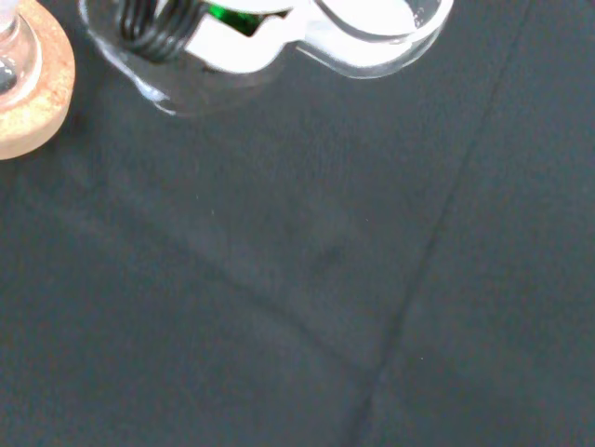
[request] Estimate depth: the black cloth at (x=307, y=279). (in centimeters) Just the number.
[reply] 33.5
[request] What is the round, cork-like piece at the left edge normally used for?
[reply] It looks like a coaster, which is normally put under a glass or cup to protect the surface below.
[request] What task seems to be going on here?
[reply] No clear task can be made out, as the view is mostly dark fabric with a few items at the top and left edges.
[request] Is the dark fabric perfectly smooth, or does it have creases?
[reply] It is spread out but has visible crease lines running across it.
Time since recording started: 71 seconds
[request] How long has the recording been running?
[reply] 71 seconds
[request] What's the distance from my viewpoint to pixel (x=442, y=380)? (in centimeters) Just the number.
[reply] 36.6
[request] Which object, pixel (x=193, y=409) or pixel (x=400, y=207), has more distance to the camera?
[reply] pixel (x=400, y=207)
